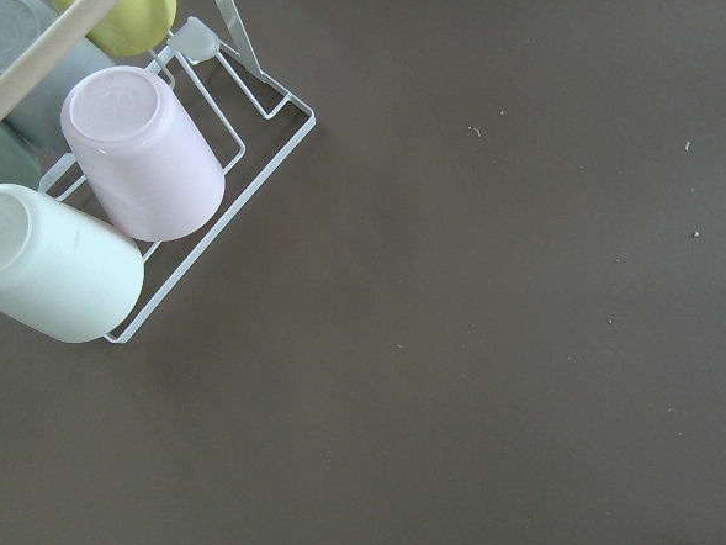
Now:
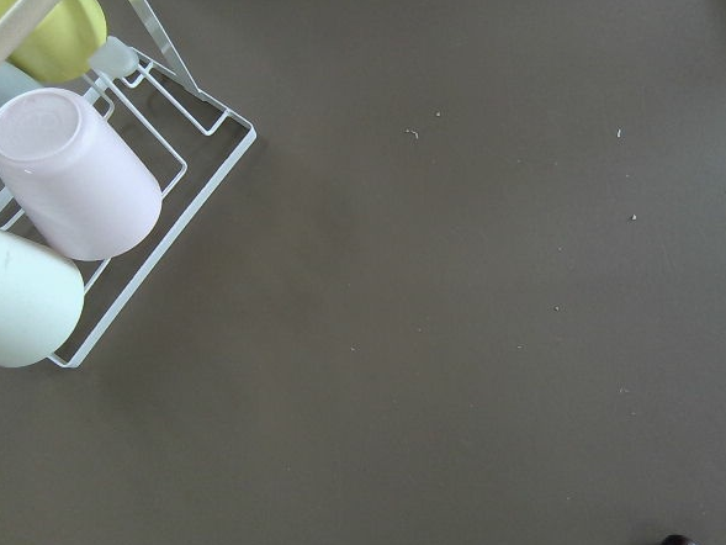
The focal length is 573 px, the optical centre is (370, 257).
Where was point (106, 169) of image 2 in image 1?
[179, 153]
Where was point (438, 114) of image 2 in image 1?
[502, 112]
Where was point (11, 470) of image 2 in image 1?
[56, 439]
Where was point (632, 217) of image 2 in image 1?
[695, 234]
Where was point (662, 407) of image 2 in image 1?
[710, 430]
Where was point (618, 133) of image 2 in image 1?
[686, 146]
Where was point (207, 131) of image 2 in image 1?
[267, 114]
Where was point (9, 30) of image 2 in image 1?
[92, 5]
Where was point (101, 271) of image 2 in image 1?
[153, 251]
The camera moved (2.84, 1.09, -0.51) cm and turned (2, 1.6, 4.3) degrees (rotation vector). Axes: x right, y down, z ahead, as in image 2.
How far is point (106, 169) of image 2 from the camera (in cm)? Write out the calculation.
Match in image 1: (179, 153)
Lens distortion: small
With the camera's turn undone = (179, 153) rotated by (-2, -1.6, -4.3) degrees = (156, 188)
Parallax in x = 156 − 106 = 50 px
Pixels from centre = 156 − 370 = -214 px
Depth = (focal length × move right − pixels from centre × move ahead) ÷ parallax = (573 × 2.84 − (-214) × (-0.51)) ÷ 50 = (1627.32 − 109.14) ÷ 50 = 1518.18 ÷ 50 = 30.4 cm
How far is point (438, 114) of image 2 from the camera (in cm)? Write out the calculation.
Match in image 1: (502, 112)
Lens distortion: small
With the camera's turn undone = (502, 112) rotated by (-2, -1.6, -4.3) degrees = (474, 125)
Parallax in x = 474 − 438 = 36 px
Pixels from centre = 474 − 370 = 104 px
Depth = (focal length × move right − pixels from centre × move ahead) ÷ parallax = (573 × 2.84 − 104 × (-0.51)) ÷ 36 = (1627.32 − (-53.04)) ÷ 36 = 1680.36 ÷ 36 = 46.7 cm
